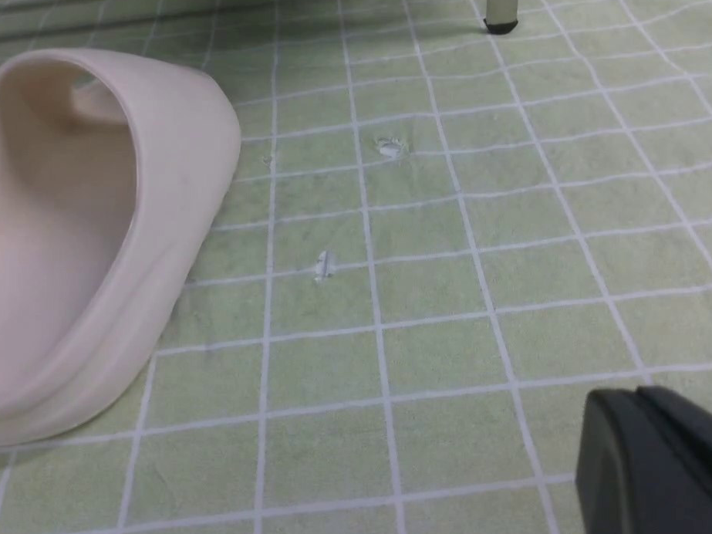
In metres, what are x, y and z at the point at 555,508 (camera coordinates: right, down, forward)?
(0.067, 0.081, 0.234)

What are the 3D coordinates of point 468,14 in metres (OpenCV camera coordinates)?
(0.083, -0.186, 0.520)

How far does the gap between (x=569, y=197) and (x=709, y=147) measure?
0.274 feet

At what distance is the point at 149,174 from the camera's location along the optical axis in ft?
1.034

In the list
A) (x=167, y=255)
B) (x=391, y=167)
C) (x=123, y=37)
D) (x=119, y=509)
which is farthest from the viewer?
(x=123, y=37)

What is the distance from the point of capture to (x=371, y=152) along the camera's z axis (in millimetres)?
402

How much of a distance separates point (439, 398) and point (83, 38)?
455 millimetres

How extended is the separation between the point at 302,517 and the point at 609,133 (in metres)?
0.269

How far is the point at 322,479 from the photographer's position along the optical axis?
25.2cm

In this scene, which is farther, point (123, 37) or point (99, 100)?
point (123, 37)

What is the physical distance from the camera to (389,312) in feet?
1.012

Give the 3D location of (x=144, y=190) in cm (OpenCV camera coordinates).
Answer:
(-9.4, -3.4, 31.0)

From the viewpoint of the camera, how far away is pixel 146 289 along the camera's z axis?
299 mm

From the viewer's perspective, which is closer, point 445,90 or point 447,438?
point 447,438

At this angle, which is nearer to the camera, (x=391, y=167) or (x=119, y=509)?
(x=119, y=509)

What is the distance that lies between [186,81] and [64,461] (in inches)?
8.52

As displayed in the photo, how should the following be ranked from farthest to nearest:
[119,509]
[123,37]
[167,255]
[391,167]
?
[123,37] > [391,167] > [167,255] > [119,509]

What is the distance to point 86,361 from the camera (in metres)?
0.271

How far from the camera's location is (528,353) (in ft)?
0.928

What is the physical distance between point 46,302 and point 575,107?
0.993 feet

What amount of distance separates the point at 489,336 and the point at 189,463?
5.11 inches

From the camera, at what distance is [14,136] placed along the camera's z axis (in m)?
0.355

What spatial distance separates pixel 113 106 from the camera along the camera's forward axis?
1.420 ft
